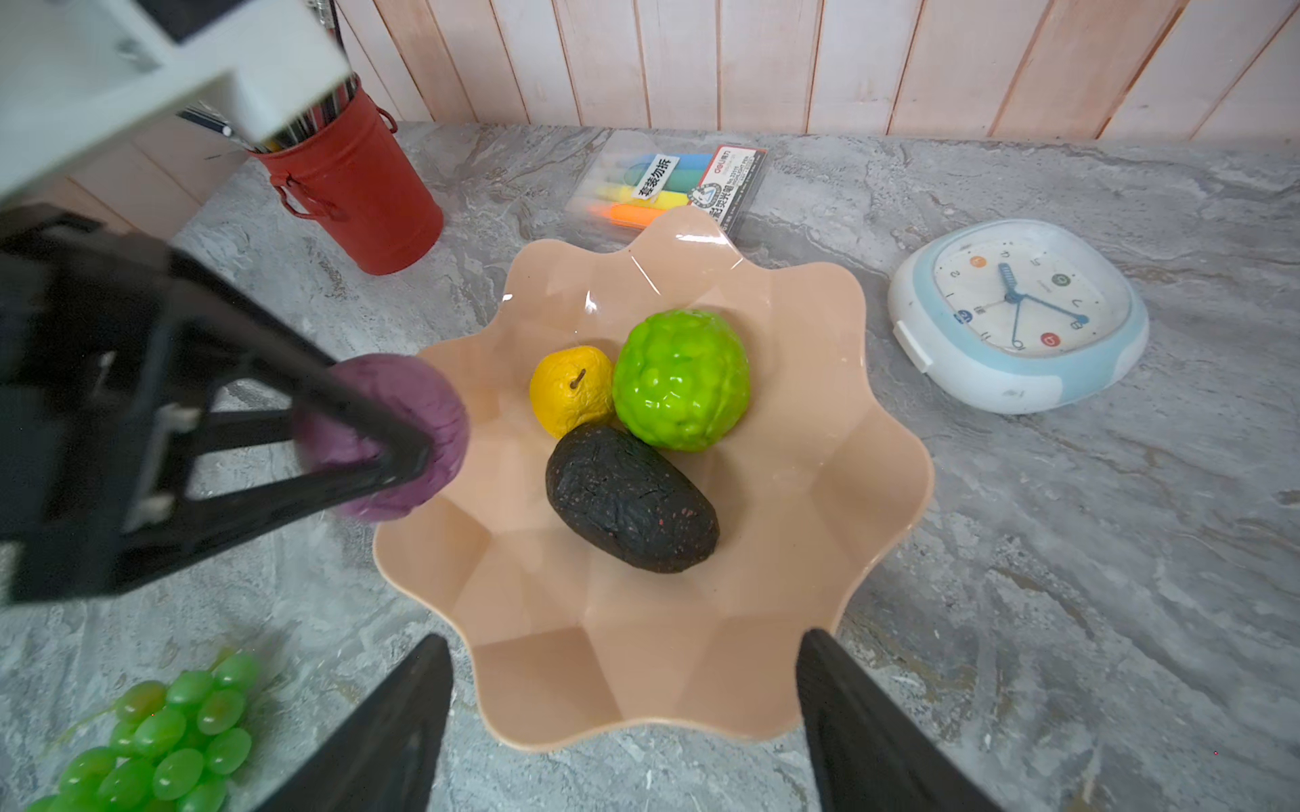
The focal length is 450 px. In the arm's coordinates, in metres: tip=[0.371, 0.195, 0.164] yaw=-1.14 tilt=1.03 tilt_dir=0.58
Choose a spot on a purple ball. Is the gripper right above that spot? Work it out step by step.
Purple ball: at (393, 393)
Going straight down, the gripper lands at: (676, 673)
Error right in the image ≈ -0.077 m
Error up in the image ≈ 0.075 m
Image right, in the arm's axes = (cos(yaw), sin(yaw)) = (cos(-1.14), sin(-1.14)) = (0.418, -0.909)
Image up, in the arm's axes = (-sin(yaw), cos(yaw)) = (0.909, 0.418)
Move = error right * image right + error up * image up = -0.077 * (0.418, -0.909) + 0.075 * (0.909, 0.418) = (0.036, 0.101) m
New position = tip + move = (0.371, 0.195) + (0.036, 0.101) = (0.407, 0.296) m
Distance to move = sqrt(0.036^2 + 0.101^2) = 0.107 m
Lined up (within 0.02 m)? 0.107 >= 0.02, so no
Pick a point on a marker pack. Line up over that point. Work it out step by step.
Marker pack: at (676, 187)
Going straight down, the gripper lands at: (676, 673)
Error right in the image ≈ 0.020 m
Error up in the image ≈ 0.307 m
Image right, in the arm's axes = (cos(yaw), sin(yaw)) = (cos(-1.14), sin(-1.14)) = (0.418, -0.909)
Image up, in the arm's axes = (-sin(yaw), cos(yaw)) = (0.909, 0.418)
Move = error right * image right + error up * image up = 0.020 * (0.418, -0.909) + 0.307 * (0.909, 0.418) = (0.287, 0.110) m
New position = tip + move = (0.371, 0.195) + (0.287, 0.110) = (0.658, 0.305) m
Distance to move = sqrt(0.287^2 + 0.110^2) = 0.307 m
Lined up before the move (within 0.02 m)? 0.307 >= 0.02, so no
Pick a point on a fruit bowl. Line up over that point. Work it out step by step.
Fruit bowl: at (810, 421)
Going straight down, the gripper lands at: (676, 673)
Error right in the image ≈ 0.073 m
Error up in the image ≈ 0.102 m
Image right, in the arm's axes = (cos(yaw), sin(yaw)) = (cos(-1.14), sin(-1.14)) = (0.418, -0.909)
Image up, in the arm's axes = (-sin(yaw), cos(yaw)) = (0.909, 0.418)
Move = error right * image right + error up * image up = 0.073 * (0.418, -0.909) + 0.102 * (0.909, 0.418) = (0.123, -0.024) m
New position = tip + move = (0.371, 0.195) + (0.123, -0.024) = (0.494, 0.171) m
Distance to move = sqrt(0.123^2 + (-0.024)^2) = 0.125 m
Lined up before the move (within 0.02 m)? 0.125 >= 0.02, so no
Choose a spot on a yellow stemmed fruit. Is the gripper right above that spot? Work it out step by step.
Yellow stemmed fruit: at (569, 390)
Going straight down, the gripper lands at: (676, 673)
Error right in the image ≈ -0.046 m
Error up in the image ≈ 0.122 m
Image right, in the arm's axes = (cos(yaw), sin(yaw)) = (cos(-1.14), sin(-1.14)) = (0.418, -0.909)
Image up, in the arm's axes = (-sin(yaw), cos(yaw)) = (0.909, 0.418)
Move = error right * image right + error up * image up = -0.046 * (0.418, -0.909) + 0.122 * (0.909, 0.418) = (0.092, 0.093) m
New position = tip + move = (0.371, 0.195) + (0.092, 0.093) = (0.463, 0.288) m
Distance to move = sqrt(0.092^2 + 0.093^2) = 0.131 m
Lined up (within 0.02 m)? 0.131 >= 0.02, so no
